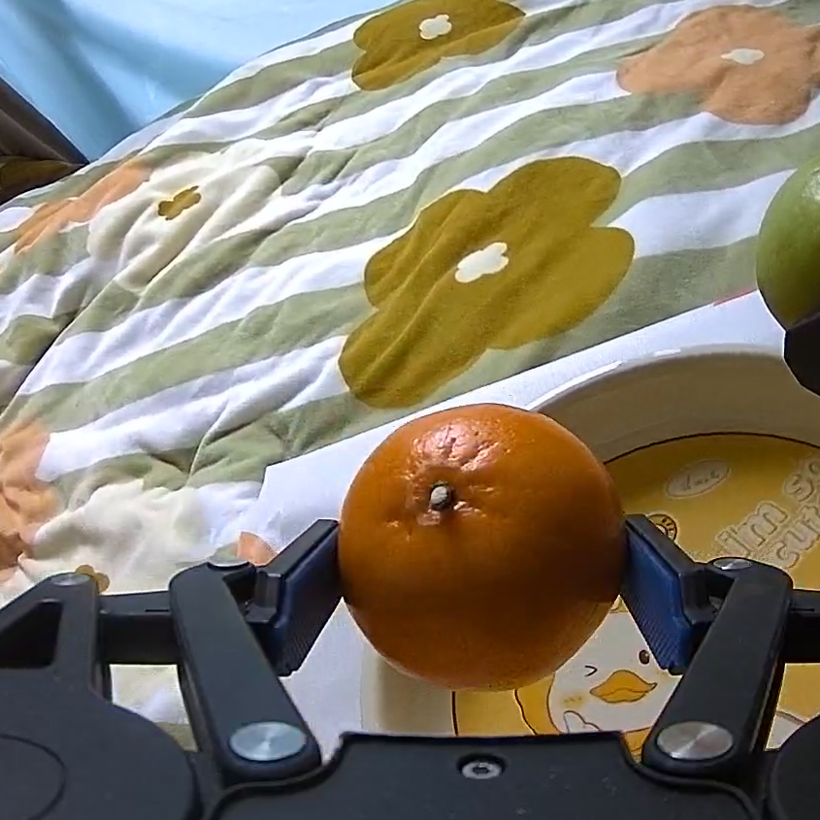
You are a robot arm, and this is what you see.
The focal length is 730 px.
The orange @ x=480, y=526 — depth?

About 123 mm

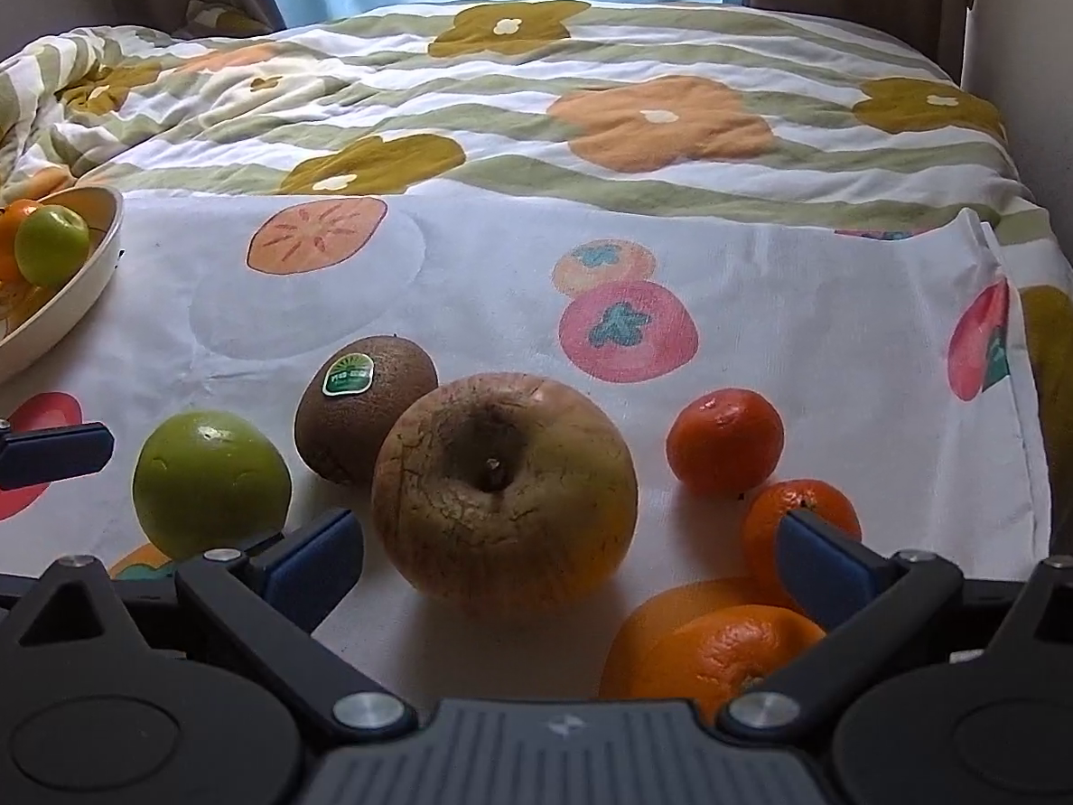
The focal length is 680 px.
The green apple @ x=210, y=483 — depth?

About 190 mm

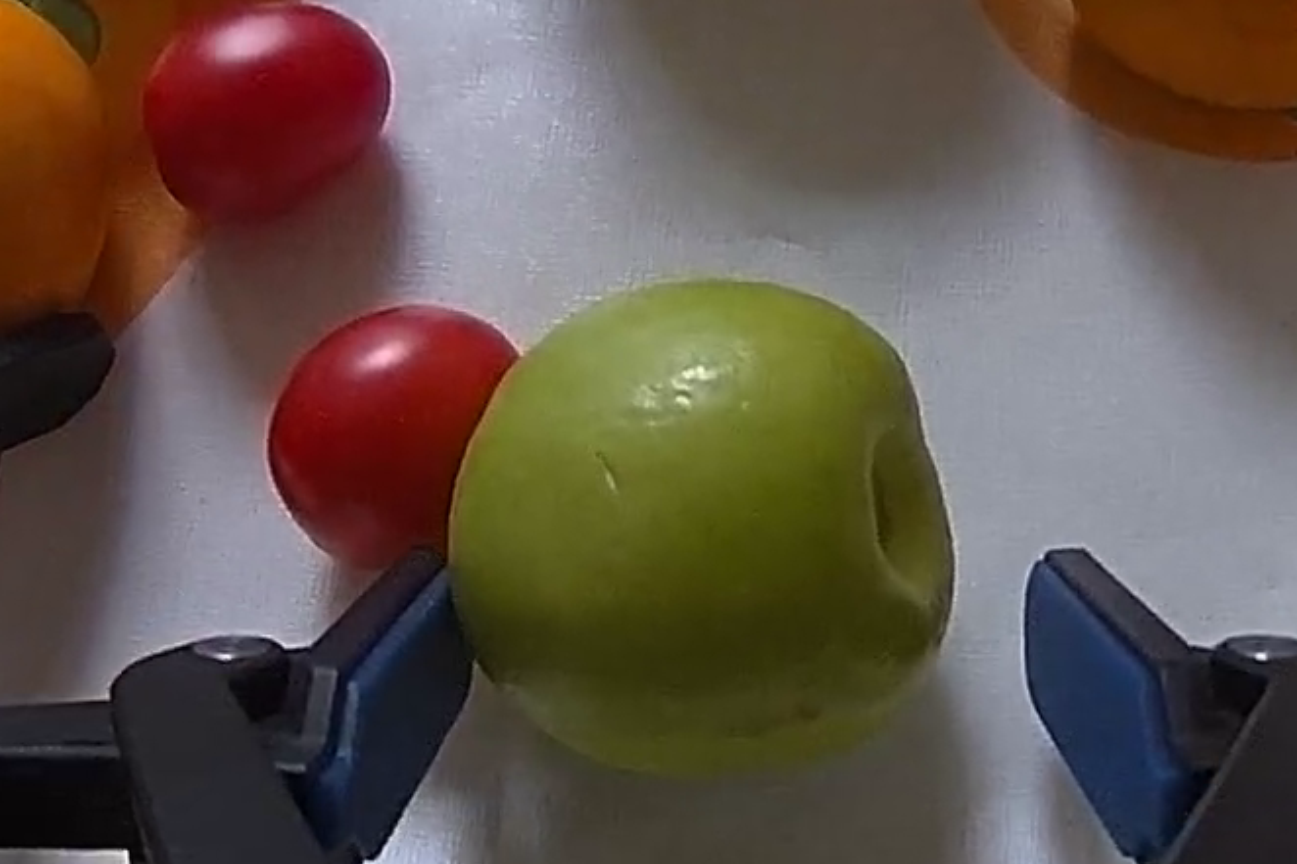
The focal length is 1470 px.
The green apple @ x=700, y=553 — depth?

About 131 mm

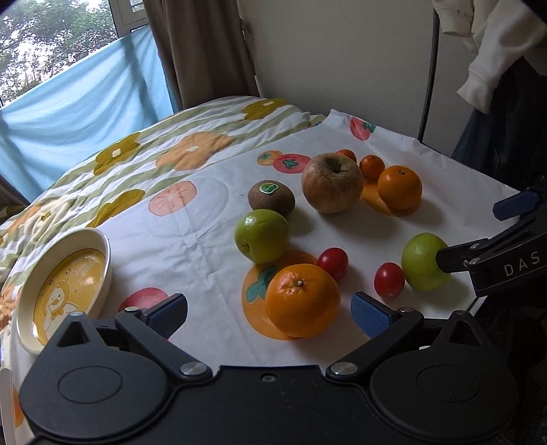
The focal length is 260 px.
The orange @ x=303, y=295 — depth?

About 183 mm

